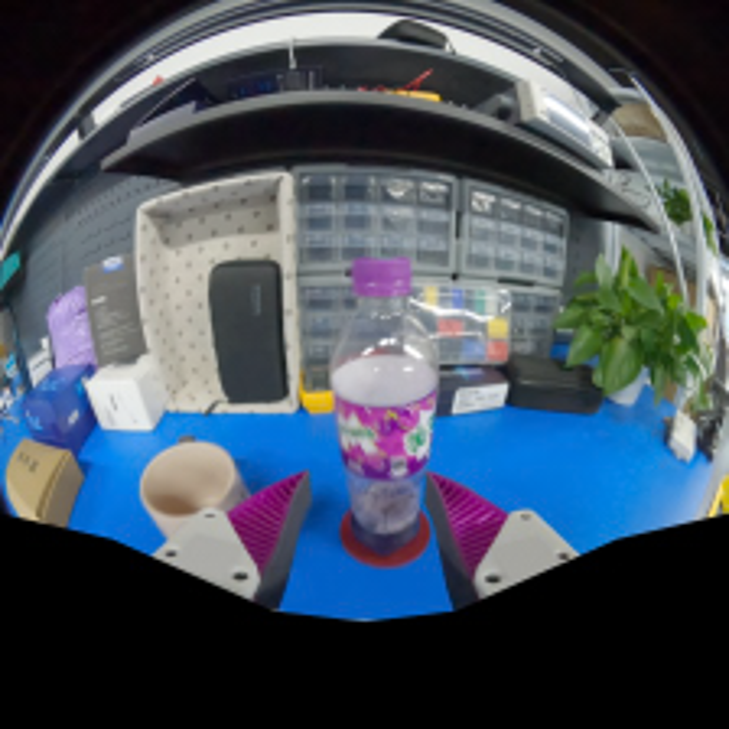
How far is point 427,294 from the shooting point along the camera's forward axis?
17.42 inches

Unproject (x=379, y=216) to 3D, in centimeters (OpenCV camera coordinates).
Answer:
(2.2, -23.8, 41.8)

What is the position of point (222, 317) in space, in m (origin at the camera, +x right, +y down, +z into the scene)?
(-0.195, -0.063, 0.352)

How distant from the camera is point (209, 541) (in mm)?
72

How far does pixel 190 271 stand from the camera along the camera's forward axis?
38.6 cm

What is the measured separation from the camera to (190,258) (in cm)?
37.7

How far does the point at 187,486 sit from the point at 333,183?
454mm

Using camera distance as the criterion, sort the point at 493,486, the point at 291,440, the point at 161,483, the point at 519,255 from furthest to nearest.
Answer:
the point at 519,255
the point at 291,440
the point at 493,486
the point at 161,483

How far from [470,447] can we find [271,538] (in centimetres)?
32.9

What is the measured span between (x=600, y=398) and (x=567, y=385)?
0.286 ft

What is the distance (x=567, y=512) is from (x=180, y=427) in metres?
0.551

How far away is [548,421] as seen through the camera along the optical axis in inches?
15.78

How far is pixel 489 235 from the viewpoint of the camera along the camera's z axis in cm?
44.8

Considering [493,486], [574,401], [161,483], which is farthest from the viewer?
[574,401]

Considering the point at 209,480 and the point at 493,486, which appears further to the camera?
the point at 493,486

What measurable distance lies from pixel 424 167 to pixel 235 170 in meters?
0.421

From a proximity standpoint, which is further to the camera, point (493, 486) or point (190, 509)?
point (493, 486)

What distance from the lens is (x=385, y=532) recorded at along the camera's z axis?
201mm

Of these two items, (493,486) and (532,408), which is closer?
(493,486)

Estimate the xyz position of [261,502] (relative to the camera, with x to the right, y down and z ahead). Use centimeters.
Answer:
(-4.6, 6.2, 11.0)

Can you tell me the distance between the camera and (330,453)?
349 mm

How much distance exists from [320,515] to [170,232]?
474mm

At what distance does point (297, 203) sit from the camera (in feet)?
1.274
